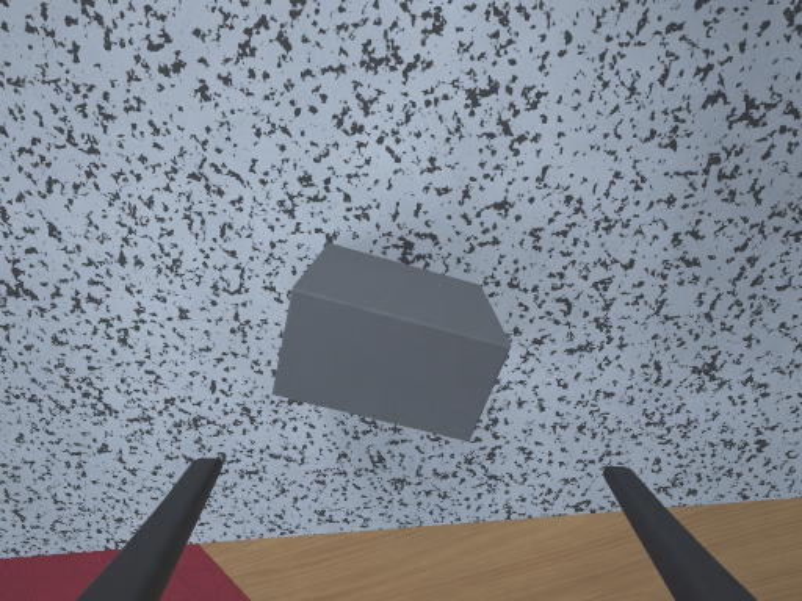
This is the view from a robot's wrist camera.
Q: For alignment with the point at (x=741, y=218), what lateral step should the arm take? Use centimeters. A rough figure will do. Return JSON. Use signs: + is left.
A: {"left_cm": -14}
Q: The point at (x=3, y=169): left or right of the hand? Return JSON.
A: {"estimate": "left"}
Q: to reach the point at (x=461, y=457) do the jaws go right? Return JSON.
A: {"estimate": true}
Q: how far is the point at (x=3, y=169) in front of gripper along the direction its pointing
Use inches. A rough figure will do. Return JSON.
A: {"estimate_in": 4}
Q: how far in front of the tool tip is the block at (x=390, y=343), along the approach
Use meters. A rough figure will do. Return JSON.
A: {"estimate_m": 0.03}
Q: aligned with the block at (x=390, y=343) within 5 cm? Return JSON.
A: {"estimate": true}
